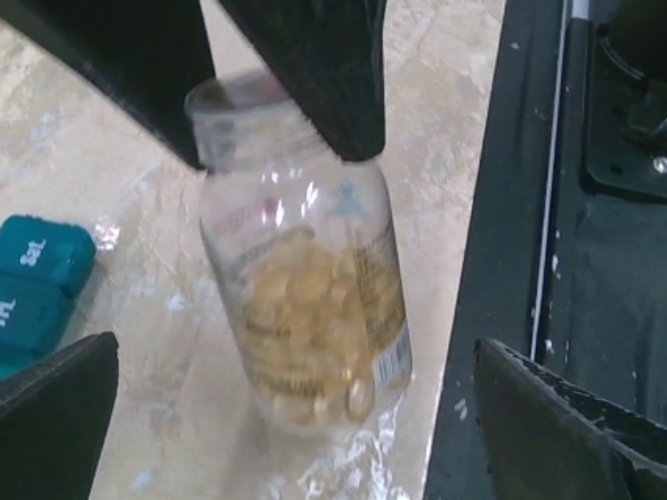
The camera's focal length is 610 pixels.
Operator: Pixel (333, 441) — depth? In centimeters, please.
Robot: I'd say 24.6 cm.
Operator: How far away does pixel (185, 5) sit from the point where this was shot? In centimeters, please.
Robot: Roughly 13.3 cm.
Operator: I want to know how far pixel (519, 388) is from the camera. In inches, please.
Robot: Roughly 4.5 in.
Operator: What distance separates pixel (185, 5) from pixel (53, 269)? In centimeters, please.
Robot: Around 15.9 cm.
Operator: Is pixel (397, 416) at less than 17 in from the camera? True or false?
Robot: True.
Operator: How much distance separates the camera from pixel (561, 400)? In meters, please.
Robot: About 0.105 m.
